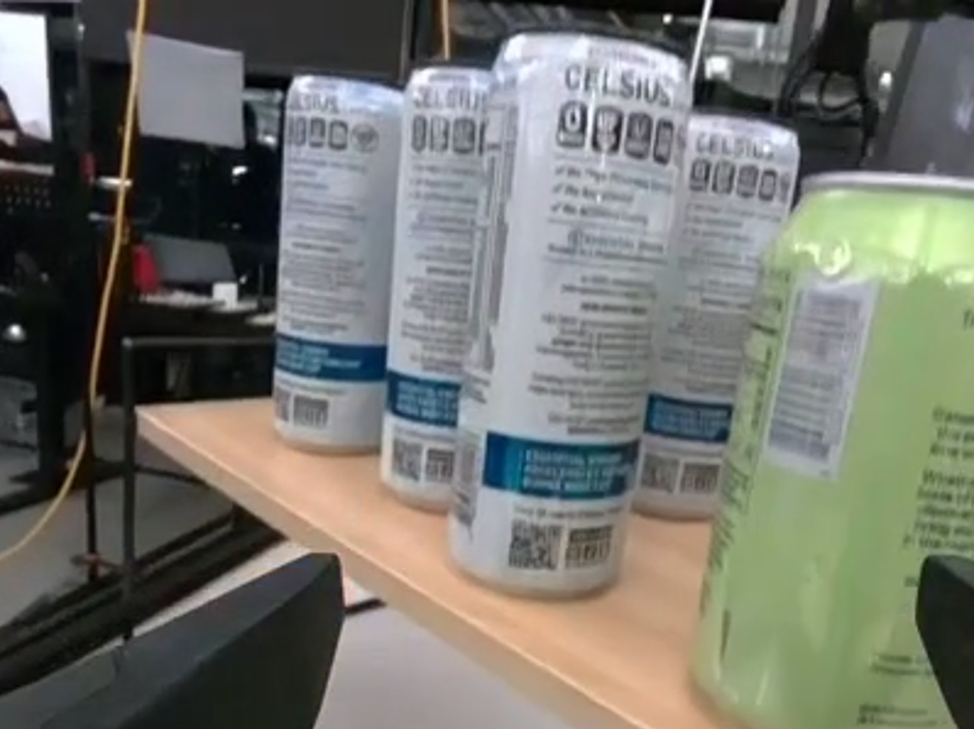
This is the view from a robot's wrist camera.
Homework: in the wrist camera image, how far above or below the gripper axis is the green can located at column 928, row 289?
1.3 inches up

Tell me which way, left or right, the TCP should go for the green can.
right

